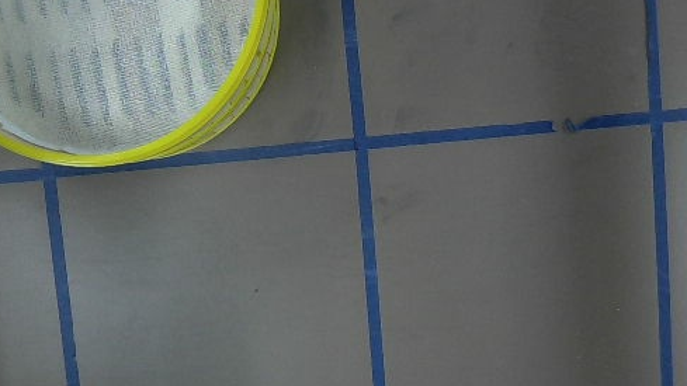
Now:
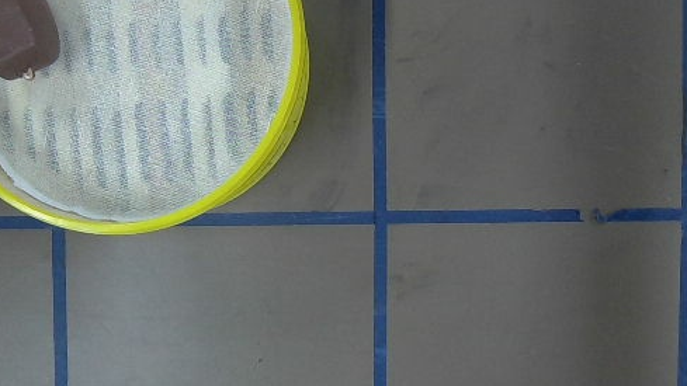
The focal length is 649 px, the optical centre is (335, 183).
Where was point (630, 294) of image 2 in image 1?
[606, 198]
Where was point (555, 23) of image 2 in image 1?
out of view
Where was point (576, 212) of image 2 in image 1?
[549, 123]
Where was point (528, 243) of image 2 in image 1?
[505, 157]
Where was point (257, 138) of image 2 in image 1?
[232, 65]
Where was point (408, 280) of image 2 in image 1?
[392, 201]
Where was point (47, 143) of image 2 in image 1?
[30, 87]
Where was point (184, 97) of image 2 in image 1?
[159, 31]
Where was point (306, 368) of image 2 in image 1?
[302, 294]
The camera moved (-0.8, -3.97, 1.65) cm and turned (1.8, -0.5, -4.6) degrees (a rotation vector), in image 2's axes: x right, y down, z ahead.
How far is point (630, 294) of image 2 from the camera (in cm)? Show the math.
Same point in image 1: (606, 198)
Lens distortion: small
Corrected for the turn = (606, 198) rotated by (-1.8, 0.5, 4.6) degrees = (610, 241)
Shift in y = 241 − 294 = -53 px
Pixels from centre = 241 − 183 = 58 px
Depth = (focal length × move down − pixels from centre × move ahead) ÷ shift = (649 × (-3.97) − 58 × 1.65) ÷ (-53) = (-2576.53 − 95.7) ÷ (-53) = -2672.23 ÷ (-53) = 50.4 cm
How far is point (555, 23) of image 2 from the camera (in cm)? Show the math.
Same point in image 1: out of view, so can't triangulate
Estimated depth ≈ 49.2 cm
